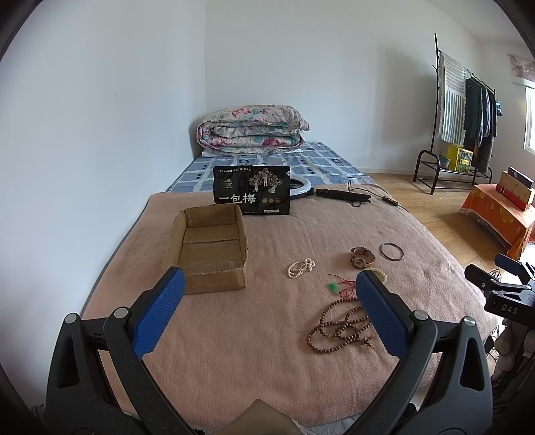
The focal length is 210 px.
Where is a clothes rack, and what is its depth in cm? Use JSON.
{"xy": [444, 183], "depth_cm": 176.9}
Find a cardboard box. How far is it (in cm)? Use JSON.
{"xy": [207, 243], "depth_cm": 50.9}
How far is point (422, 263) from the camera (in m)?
0.415
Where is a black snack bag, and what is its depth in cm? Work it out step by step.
Location: (260, 189)
Edges: (213, 189), (289, 190)
Size in pixels = sqrt((289 - 213)^2 + (190 - 189)^2) = 76 px
True size ≈ 23.2 cm
Distance from the camera = focal length * true size / size in pixels = 210 * 23.2 / 76 = 64.1 cm
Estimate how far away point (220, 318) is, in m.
0.329
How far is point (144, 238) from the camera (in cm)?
52.3
